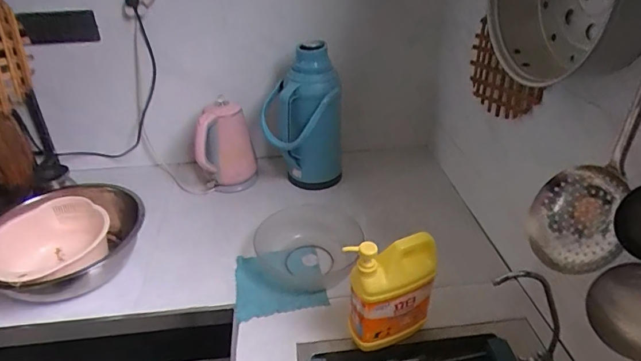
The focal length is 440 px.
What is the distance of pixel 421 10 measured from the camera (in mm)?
1303

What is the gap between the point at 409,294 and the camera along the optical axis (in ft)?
2.37

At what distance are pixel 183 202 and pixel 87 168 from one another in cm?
35.0

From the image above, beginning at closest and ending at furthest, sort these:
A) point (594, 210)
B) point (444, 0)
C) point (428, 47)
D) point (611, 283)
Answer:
point (611, 283)
point (594, 210)
point (444, 0)
point (428, 47)

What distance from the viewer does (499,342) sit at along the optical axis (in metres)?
0.81

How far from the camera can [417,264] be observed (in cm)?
71.5

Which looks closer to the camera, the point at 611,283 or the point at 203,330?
the point at 611,283

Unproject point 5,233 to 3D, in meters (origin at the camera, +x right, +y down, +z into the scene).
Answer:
(-0.698, 0.118, 0.966)

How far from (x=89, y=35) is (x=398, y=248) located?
0.95m

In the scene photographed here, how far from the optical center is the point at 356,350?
79.8cm

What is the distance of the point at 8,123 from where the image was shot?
89.6cm

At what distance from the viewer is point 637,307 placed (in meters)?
0.44

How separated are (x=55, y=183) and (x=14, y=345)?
0.40 meters

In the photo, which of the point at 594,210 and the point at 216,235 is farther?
the point at 216,235

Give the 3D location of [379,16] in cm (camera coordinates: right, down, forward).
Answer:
(16.3, -44.7, 119.3)

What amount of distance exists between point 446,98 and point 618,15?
0.72 m

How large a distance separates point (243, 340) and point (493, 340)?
0.46 m

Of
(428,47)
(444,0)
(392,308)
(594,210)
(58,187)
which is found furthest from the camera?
(428,47)

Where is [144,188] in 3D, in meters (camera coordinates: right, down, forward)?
(-0.507, 0.022, 1.258)

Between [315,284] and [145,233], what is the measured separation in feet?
1.66

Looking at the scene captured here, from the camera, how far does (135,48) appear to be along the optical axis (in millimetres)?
1014

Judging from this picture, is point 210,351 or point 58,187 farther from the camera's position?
point 58,187

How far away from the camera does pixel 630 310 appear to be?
0.45 m
